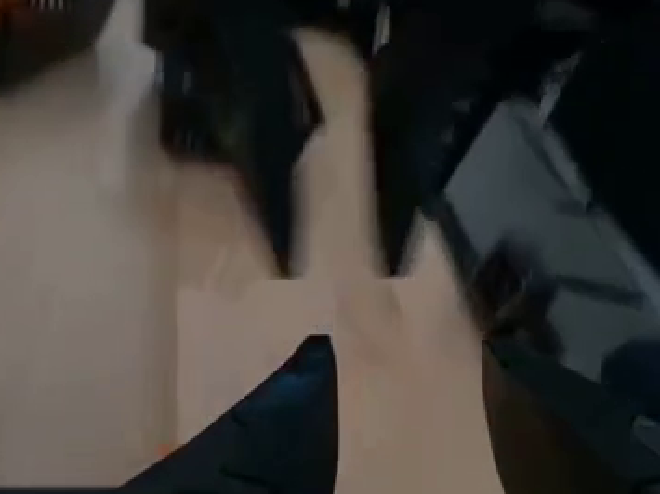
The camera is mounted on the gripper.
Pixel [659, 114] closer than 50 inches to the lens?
Nope.
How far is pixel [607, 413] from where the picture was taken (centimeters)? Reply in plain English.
The distance from the camera to pixel [607, 413] is 7.2 centimeters.
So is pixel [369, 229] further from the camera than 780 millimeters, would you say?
Nope.
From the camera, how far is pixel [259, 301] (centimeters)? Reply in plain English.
Pixel [259, 301] appears at a camera distance of 33.8 centimeters.
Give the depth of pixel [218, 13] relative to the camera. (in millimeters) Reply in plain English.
The estimated depth of pixel [218, 13] from the camera is 140 millimeters.
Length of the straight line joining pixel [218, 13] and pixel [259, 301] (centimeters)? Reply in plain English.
Measured point to point, pixel [218, 13] and pixel [259, 301] are 21.6 centimeters apart.
